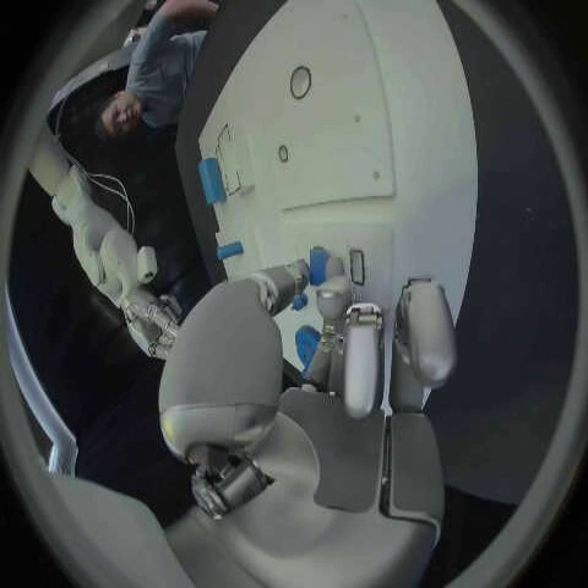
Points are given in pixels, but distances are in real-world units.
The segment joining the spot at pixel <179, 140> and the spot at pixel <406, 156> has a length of 0.562 m.
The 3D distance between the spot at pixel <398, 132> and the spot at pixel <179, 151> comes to 0.571 m.
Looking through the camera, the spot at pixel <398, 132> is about 0.069 m away.
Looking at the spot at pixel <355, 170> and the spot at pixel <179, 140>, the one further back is the spot at pixel <179, 140>.
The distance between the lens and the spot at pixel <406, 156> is 0.072 m.
